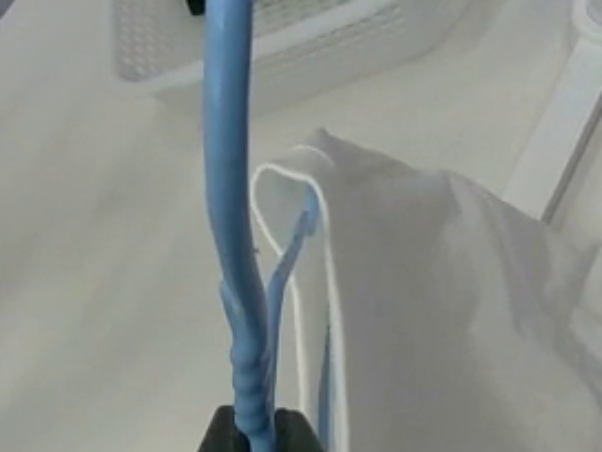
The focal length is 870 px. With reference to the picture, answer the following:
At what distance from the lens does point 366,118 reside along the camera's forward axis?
25.70 inches

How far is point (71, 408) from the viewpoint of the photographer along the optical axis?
0.63 m

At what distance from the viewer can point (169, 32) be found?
71.8cm

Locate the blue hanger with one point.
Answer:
(235, 100)

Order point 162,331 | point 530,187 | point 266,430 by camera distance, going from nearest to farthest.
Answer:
1. point 266,430
2. point 530,187
3. point 162,331

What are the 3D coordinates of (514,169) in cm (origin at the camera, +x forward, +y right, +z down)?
(58.4, 14.1, -3.6)

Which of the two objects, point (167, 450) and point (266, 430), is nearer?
point (266, 430)

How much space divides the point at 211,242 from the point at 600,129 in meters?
0.28

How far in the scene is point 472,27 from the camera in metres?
0.66

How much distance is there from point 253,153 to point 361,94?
94mm

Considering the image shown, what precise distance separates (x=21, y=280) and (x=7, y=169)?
12.4 centimetres

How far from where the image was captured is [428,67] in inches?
25.75

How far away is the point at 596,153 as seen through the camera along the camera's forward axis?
56.6 cm

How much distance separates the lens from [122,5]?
2.222 feet

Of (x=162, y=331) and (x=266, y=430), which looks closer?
(x=266, y=430)

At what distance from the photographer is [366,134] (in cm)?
64.6

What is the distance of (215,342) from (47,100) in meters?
0.33

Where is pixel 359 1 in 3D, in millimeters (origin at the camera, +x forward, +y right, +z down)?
(563, 37, -140)
